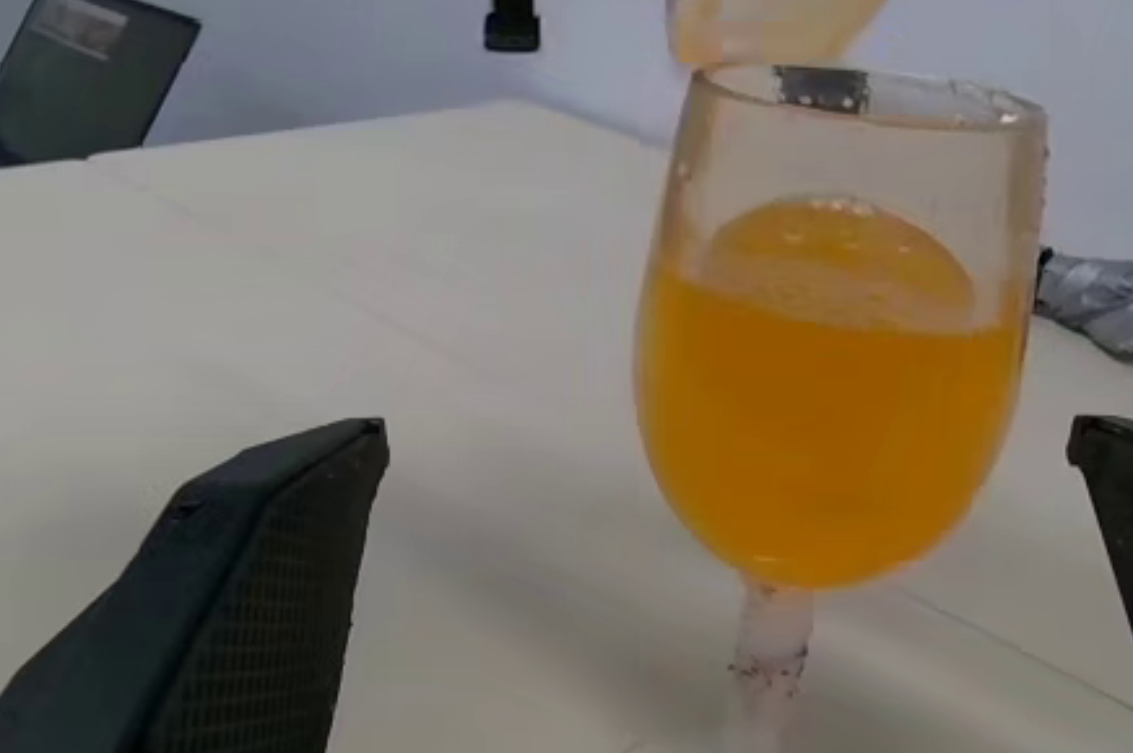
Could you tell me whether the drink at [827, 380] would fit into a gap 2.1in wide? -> no
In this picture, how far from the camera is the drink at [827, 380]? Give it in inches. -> Depth: 6.7in.
